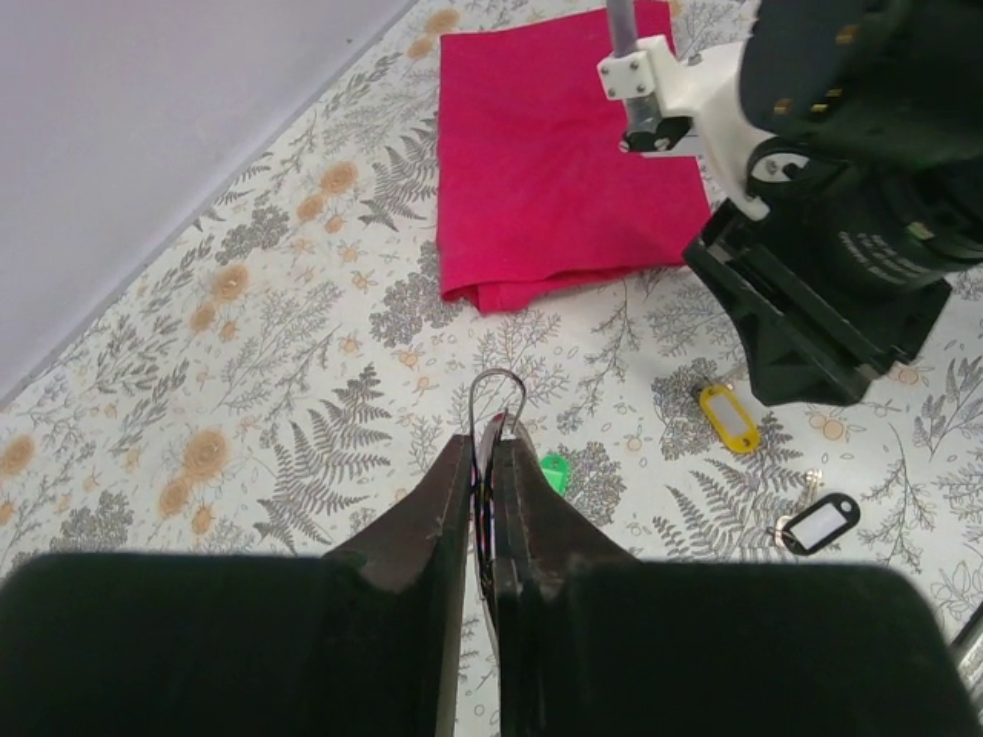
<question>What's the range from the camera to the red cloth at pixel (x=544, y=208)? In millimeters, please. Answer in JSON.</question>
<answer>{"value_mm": 468}</answer>
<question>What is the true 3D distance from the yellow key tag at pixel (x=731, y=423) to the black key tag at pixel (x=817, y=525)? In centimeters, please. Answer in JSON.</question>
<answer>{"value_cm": 7.8}</answer>
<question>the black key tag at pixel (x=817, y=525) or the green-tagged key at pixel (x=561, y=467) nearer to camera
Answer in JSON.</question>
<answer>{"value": "black key tag"}</answer>
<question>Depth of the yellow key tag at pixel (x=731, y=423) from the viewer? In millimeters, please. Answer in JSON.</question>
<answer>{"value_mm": 385}</answer>
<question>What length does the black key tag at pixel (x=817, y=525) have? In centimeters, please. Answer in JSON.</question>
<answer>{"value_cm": 4.9}</answer>
